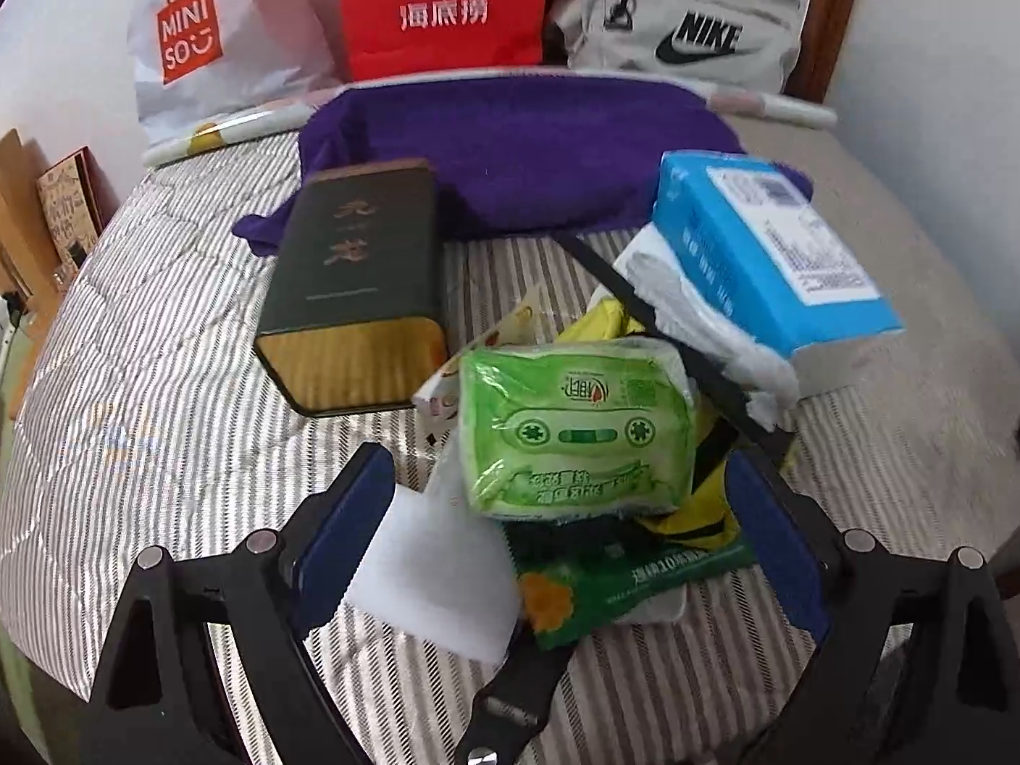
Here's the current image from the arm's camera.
To get to the purple towel @ [529, 155] in this view, which way must the white plastic bag @ [227, 53] slide, left or right?

Right.

If the green tissue pack stays put, does the purple towel @ [529, 155] need a nudge closer to the camera or farther from the camera to meet it?

Closer.

Which way does the green tissue pack need to move relative to the camera to reach the grey Nike bag @ [641, 14], farther or closer?

Farther.

For the white plastic bag @ [227, 53] to end up at the grey Nike bag @ [641, 14], does it shift right or left?

Right.

The grey Nike bag @ [641, 14] remains still. In the picture, must the purple towel @ [529, 155] travel down or up to get to it?

Up.

If the white plastic bag @ [227, 53] were picked up and set down at the green tissue pack, which way would it have moved across the image: left or right?

Right.

is the white plastic bag @ [227, 53] farther from the camera than the grey Nike bag @ [641, 14] or closer? one word please

Closer.

